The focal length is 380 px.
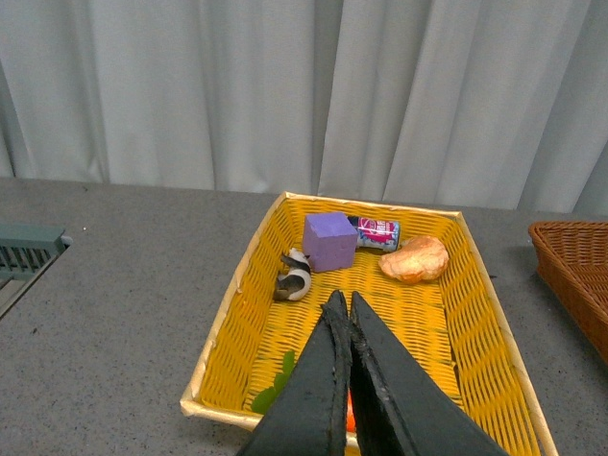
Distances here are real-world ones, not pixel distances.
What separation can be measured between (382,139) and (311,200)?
7.40 inches

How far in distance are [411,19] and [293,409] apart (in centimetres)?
65.0

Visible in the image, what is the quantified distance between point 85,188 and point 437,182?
2.186 feet

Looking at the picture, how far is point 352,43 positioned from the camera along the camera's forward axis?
0.58 m

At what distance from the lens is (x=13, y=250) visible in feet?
1.94

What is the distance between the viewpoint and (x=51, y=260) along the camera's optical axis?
548 millimetres

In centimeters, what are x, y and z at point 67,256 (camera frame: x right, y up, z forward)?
(-34.4, -4.2, 55.3)

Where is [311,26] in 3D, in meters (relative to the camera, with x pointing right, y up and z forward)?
(0.012, 0.305, 0.581)

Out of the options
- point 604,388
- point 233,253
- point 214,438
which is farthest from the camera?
point 233,253

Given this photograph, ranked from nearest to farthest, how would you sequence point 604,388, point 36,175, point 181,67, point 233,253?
point 604,388 < point 233,253 < point 181,67 < point 36,175

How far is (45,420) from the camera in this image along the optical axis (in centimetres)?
34.8

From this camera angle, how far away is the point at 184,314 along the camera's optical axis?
1.532ft

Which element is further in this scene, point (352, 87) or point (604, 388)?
point (352, 87)

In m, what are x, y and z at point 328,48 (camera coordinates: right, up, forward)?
(0.040, 0.286, 0.612)

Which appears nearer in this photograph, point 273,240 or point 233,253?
point 273,240

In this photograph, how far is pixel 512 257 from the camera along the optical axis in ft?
1.98

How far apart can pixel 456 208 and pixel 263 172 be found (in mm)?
375

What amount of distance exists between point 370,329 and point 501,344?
0.35 meters

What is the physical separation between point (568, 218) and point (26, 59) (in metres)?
1.00

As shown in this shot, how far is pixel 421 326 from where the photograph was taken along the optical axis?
18.09 inches

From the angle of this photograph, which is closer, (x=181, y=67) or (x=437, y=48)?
(x=437, y=48)

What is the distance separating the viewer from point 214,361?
0.33 meters

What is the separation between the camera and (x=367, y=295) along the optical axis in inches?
19.80
